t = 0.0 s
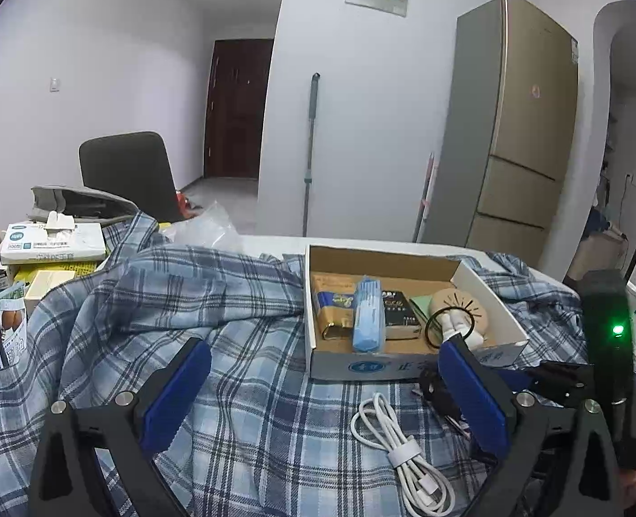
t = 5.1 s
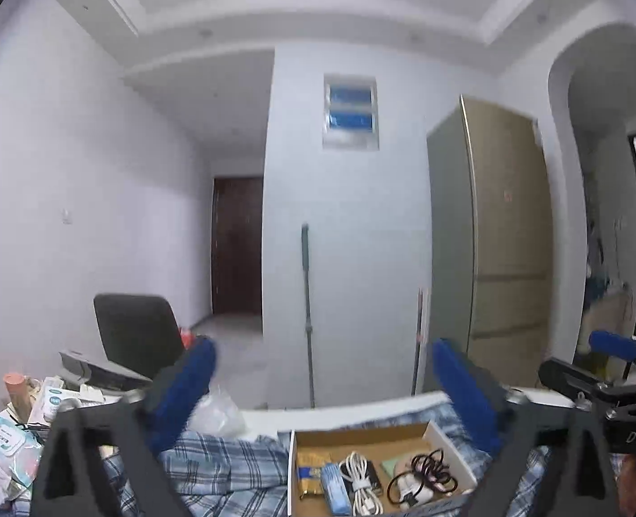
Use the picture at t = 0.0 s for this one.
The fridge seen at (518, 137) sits 830 mm from the camera.
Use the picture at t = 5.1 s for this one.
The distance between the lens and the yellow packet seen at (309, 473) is 301 mm.
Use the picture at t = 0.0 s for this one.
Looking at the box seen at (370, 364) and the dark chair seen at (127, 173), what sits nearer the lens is the box.
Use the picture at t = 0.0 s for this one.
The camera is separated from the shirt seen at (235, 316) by 260 mm.
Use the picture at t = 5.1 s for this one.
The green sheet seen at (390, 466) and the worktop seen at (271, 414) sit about 271 mm from each other.
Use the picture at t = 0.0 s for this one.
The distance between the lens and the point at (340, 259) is 372 mm.
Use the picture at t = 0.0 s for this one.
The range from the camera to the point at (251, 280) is 304 mm.
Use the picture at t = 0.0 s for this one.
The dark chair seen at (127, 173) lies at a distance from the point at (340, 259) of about 772 mm.
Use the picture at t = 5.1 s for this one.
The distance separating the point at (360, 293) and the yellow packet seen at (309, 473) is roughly 1217 mm.
